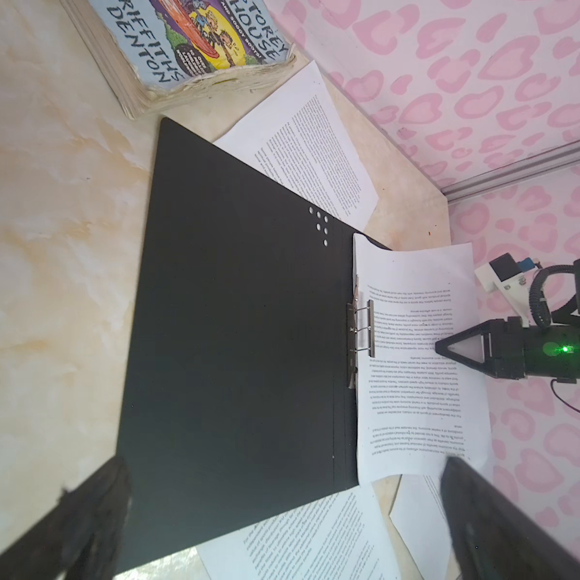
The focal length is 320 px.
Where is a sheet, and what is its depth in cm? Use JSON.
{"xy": [289, 137], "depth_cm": 38.4}
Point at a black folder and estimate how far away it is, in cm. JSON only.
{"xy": [238, 433], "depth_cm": 27.8}
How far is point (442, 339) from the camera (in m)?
0.446
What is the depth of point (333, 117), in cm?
45.9
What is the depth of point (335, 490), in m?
0.356
